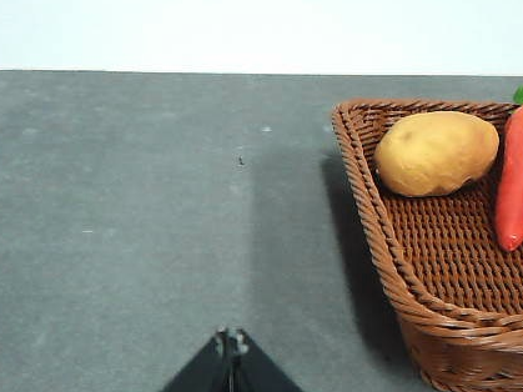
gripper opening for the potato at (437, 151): 6 centimetres
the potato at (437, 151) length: 9 centimetres
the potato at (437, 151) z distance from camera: 40 centimetres
